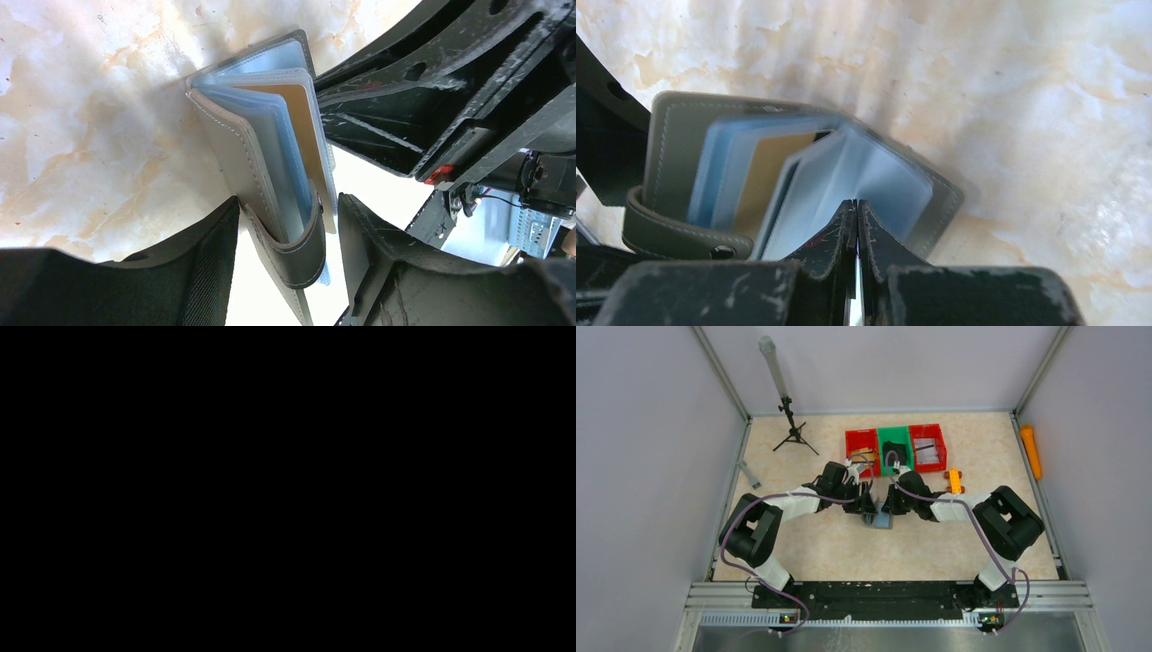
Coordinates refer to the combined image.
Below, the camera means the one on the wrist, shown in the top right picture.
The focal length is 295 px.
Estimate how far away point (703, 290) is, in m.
0.032
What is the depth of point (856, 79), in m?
0.150
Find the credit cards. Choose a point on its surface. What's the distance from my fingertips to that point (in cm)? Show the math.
Where the fingertips would meet: pixel (856, 205), depth ≈ 14.9 cm
Credit cards: pixel (766, 170), depth ≈ 11.6 cm
Ahead = object depth - fingertip depth = 11.6 - 14.9 = -3.3 cm
Right of the fingertips ≈ -3.5 cm
Down from the fingertips ≈ -1.8 cm
Distance = sqrt(ahead^2 + right^2 + down^2) = sqrt((-3.3)^2 + (-3.5)^2 + (-1.8)^2) = 5.1 cm
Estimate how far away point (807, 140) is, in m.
0.132
